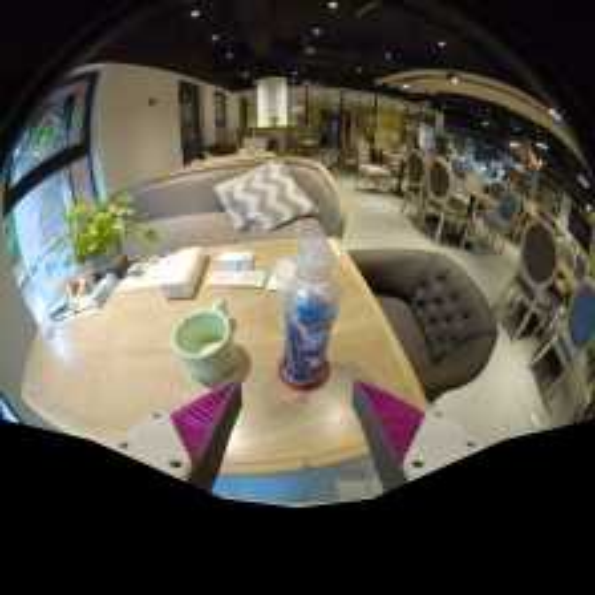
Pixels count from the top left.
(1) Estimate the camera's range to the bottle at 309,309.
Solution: About 24.3 centimetres from the camera.
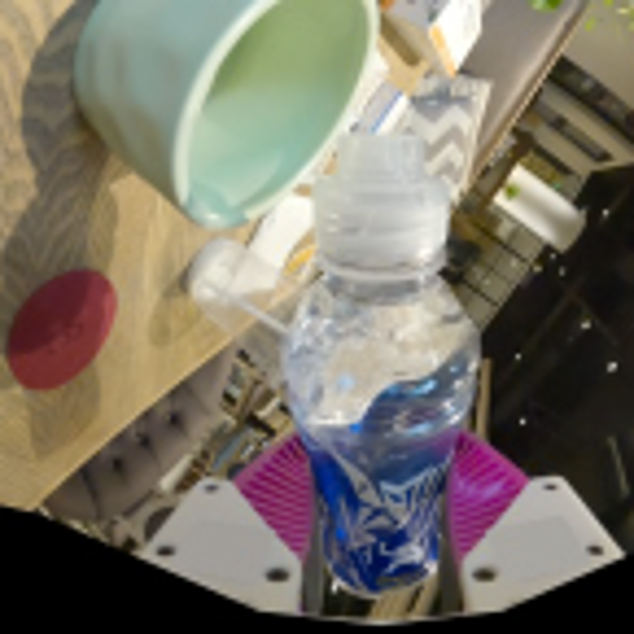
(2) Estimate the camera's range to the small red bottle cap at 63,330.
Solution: About 18.9 centimetres from the camera.
